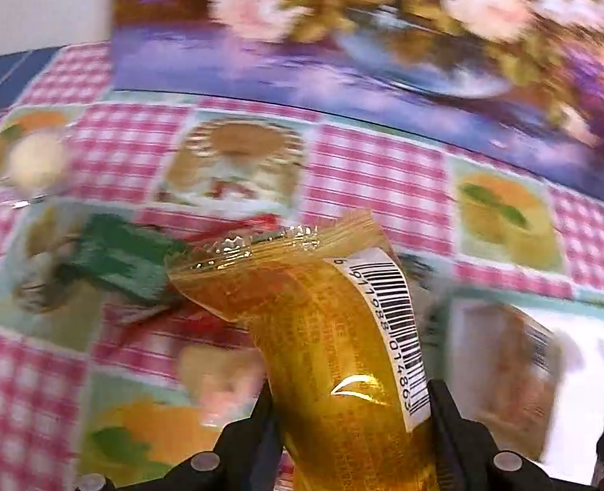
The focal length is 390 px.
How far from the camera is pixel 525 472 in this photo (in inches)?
2.40

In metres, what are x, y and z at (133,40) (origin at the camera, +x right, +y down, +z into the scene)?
(-0.178, -0.213, 0.329)

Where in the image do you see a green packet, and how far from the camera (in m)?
[115, 254], 0.208 m

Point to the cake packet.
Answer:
(510, 374)

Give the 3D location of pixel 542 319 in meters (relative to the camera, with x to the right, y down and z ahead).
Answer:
(0.189, 0.055, 0.257)

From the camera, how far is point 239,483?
0.070 meters

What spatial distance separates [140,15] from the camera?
1.020 ft

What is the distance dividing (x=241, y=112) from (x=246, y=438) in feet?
1.067

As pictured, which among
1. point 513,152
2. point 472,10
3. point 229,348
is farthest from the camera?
point 513,152

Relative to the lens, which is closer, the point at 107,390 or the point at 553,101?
the point at 107,390

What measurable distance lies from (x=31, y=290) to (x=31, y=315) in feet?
0.068

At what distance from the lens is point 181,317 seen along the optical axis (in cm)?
21.4

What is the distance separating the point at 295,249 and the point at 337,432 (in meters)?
0.052

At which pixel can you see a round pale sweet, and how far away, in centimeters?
[37,158], 26.7 centimeters

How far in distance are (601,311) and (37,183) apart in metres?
0.481

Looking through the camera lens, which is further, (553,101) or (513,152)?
(513,152)

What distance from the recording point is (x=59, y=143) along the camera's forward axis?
290mm

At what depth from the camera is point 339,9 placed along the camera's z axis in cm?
29.4

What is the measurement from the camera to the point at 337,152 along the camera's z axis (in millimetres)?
336

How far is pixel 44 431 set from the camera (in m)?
0.191

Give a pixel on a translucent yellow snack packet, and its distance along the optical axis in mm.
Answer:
(346, 362), 93 mm
